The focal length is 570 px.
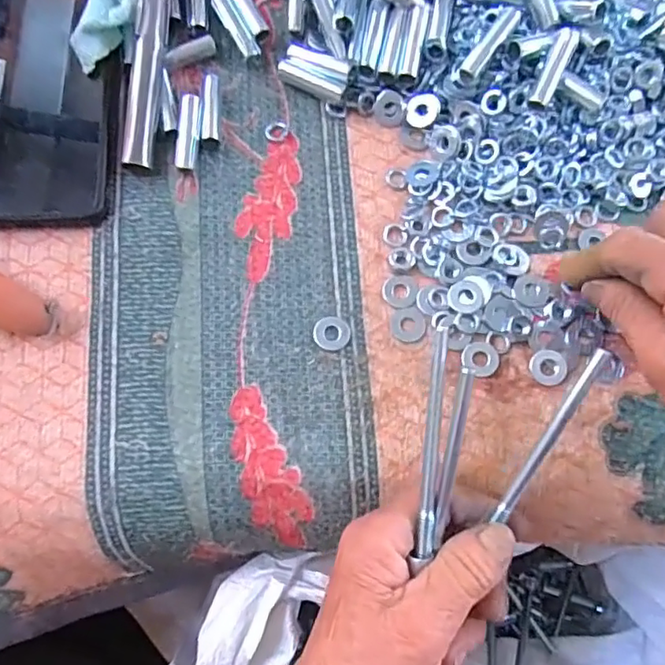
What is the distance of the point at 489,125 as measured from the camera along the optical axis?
1.030 feet

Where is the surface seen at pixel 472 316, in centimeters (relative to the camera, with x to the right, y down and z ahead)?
(7.3, -0.8, 30.1)

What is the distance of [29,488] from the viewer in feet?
0.890

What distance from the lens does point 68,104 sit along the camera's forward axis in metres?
0.309

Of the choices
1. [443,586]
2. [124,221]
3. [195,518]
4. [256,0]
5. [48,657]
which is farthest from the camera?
[48,657]

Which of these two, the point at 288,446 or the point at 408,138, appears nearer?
the point at 288,446

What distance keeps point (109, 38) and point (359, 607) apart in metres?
0.316

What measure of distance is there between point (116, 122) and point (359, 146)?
0.137m

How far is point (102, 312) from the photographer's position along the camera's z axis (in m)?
0.296

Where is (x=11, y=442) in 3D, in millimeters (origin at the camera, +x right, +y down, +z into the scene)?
(-154, 53, 276)

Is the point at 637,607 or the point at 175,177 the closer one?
the point at 175,177

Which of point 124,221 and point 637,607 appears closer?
point 124,221

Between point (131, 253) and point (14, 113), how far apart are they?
99 mm

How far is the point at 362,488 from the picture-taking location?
0.917 feet

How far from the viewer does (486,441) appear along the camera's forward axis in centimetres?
28.2

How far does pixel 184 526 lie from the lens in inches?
10.99

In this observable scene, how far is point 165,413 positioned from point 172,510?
1.84 inches

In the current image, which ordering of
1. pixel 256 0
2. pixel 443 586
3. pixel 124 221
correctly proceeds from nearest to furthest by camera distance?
1. pixel 443 586
2. pixel 124 221
3. pixel 256 0

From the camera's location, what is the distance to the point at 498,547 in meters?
0.242

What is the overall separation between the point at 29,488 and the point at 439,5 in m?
0.333

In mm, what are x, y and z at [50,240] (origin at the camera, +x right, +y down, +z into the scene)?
(-149, -49, 304)

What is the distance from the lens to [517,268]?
31.2 cm

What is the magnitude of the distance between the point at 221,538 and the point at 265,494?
0.111 feet
